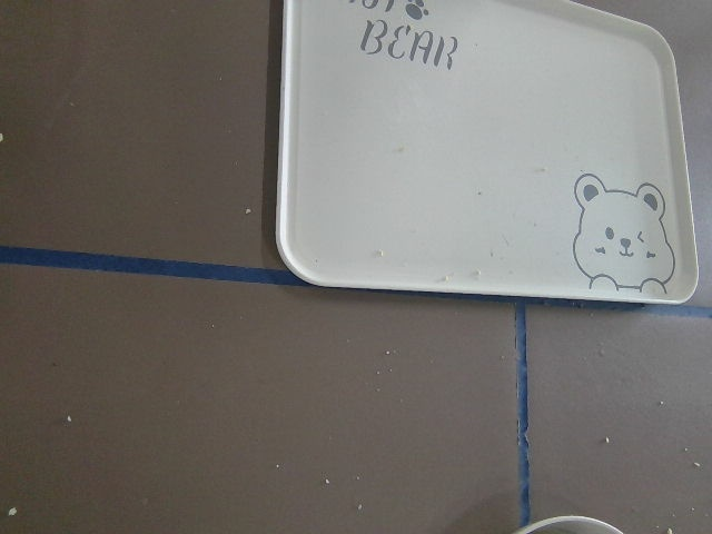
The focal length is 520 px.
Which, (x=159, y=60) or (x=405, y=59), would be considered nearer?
(x=159, y=60)

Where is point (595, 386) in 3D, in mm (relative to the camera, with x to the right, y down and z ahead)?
(193, 94, 417)

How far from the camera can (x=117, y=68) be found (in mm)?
326

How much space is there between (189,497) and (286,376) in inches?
3.50

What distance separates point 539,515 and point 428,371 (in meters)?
0.138

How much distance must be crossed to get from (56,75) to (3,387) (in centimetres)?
18.6

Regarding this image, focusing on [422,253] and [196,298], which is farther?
[422,253]

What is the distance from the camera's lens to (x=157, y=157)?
1.071 feet

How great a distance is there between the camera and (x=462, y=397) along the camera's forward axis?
1.226 feet

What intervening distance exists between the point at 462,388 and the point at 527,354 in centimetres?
6.4

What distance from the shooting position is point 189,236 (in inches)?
12.82

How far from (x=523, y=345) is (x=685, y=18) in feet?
1.319

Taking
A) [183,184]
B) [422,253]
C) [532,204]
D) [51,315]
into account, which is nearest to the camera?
[51,315]

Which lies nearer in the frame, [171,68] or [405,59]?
[171,68]

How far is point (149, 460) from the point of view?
0.980ft

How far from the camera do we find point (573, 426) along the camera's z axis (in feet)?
1.324

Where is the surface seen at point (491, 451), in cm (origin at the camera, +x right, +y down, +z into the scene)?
(9.8, 13.1, 37.5)

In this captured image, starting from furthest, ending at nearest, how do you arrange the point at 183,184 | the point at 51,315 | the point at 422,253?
the point at 422,253 > the point at 183,184 > the point at 51,315

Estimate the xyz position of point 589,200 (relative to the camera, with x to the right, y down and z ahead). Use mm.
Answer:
(199, -59, 444)

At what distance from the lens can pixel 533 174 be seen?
0.427 meters

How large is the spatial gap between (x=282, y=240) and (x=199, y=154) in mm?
77

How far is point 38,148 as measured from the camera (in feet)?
0.996

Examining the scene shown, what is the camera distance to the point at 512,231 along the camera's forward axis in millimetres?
410
